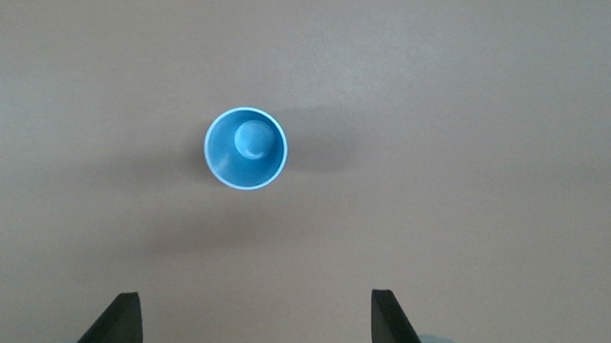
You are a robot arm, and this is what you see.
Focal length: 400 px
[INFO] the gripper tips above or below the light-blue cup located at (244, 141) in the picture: below
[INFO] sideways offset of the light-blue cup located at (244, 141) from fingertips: left: 0.032 meters
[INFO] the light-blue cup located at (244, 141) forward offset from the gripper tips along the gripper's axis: 0.329 meters
